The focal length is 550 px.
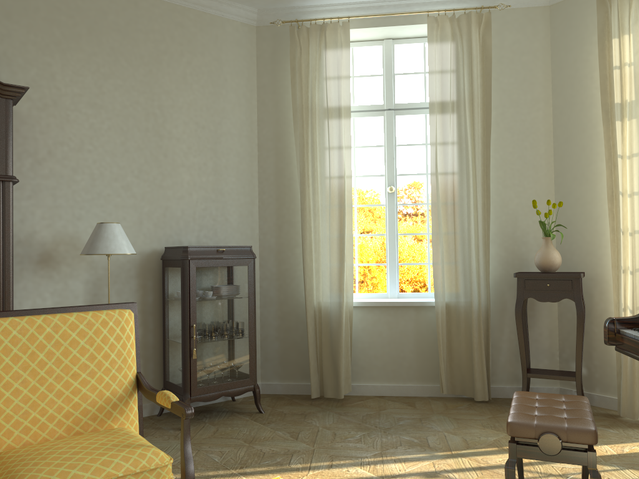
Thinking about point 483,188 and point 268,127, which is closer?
point 483,188

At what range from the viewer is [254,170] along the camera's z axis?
5233 mm

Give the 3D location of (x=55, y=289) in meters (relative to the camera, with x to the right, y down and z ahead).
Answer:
(-1.98, 0.38, 4.15)

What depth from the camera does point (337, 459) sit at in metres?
3.51

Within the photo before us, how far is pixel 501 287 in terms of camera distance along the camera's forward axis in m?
4.95

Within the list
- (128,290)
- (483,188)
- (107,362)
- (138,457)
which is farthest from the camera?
(483,188)

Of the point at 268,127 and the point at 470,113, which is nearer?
the point at 470,113

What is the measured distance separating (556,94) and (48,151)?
4235 millimetres

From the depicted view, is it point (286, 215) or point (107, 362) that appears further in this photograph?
point (286, 215)

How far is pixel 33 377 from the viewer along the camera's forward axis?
2.30 meters

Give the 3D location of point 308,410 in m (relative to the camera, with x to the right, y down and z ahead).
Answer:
(-0.09, 1.43, 4.61)

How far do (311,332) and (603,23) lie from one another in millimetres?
3490

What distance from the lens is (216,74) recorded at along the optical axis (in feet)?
16.5

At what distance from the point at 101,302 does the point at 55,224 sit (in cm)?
69

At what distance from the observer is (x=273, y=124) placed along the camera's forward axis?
17.2 feet

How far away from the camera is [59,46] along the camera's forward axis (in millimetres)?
4215

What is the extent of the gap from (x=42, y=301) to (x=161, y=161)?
1456 mm

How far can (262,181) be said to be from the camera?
5249 mm

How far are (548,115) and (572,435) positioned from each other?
11.1 ft

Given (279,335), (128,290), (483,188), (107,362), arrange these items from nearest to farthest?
(107,362) < (128,290) < (483,188) < (279,335)

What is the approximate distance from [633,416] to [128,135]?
4509 millimetres

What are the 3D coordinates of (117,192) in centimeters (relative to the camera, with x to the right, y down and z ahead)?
(-163, -38, 444)

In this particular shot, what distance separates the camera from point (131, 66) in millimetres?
4546
